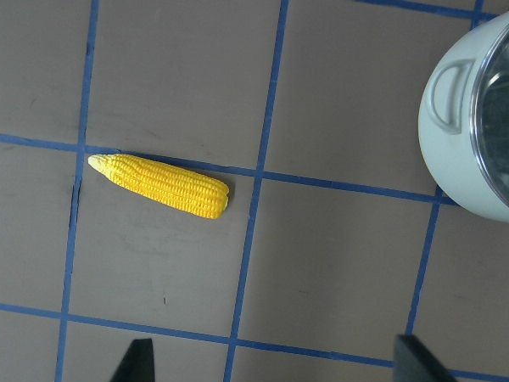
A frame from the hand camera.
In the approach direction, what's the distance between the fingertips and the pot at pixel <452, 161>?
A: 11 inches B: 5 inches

A

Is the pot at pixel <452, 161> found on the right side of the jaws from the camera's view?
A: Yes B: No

A

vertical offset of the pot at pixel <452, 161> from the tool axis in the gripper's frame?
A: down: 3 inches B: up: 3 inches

B

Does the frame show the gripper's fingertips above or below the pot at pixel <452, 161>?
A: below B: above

A

